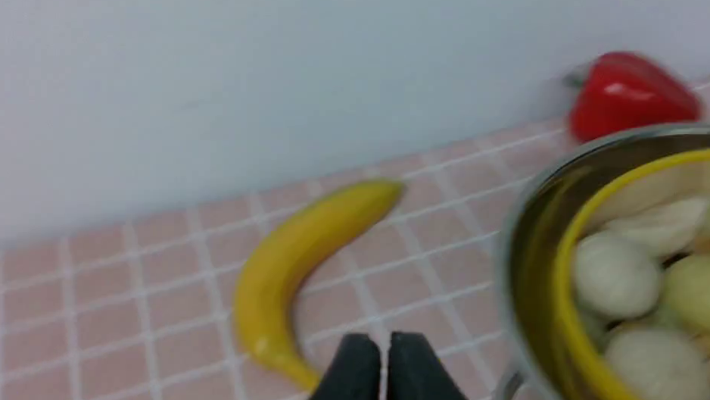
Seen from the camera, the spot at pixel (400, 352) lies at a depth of 106mm.
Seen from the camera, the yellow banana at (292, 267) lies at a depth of 431mm.
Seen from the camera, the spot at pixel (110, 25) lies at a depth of 412mm.
